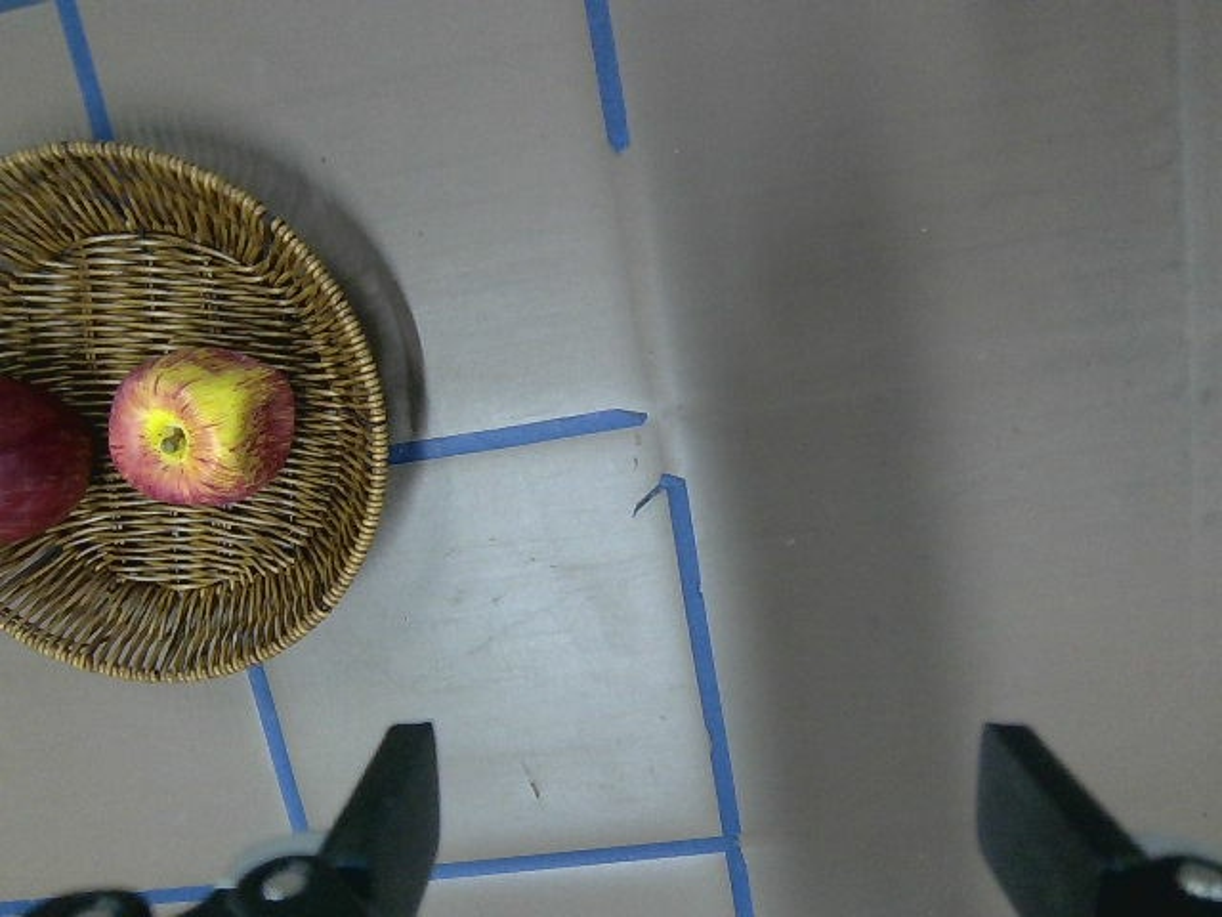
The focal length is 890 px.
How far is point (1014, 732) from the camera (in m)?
0.133
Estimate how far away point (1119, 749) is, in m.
0.442
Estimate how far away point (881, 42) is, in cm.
37.5
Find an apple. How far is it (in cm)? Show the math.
Location: (201, 415)
Edge pixels: (201, 348), (201, 505)
Size in pixels = 505 - 348 = 157 px
Actual size: about 6.7 cm
Distance from the camera = focal length * actual size / size in pixels = 890 * 6.7 / 157 = 38.0 cm
